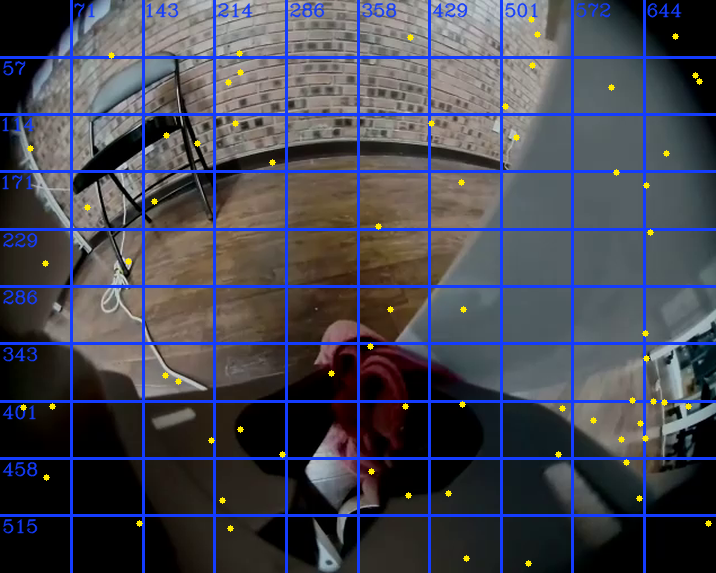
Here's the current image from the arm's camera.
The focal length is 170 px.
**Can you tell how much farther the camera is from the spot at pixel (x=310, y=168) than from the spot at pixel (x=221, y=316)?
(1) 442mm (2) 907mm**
1

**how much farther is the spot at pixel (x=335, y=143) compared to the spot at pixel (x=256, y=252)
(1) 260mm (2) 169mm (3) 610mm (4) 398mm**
4

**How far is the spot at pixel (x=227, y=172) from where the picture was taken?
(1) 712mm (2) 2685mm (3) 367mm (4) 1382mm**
1

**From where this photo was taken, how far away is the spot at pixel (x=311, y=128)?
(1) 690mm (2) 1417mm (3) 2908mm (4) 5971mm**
1

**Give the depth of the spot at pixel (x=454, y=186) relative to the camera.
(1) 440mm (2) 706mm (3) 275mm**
2

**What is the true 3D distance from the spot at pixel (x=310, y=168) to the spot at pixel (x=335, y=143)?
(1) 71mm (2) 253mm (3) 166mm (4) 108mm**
2

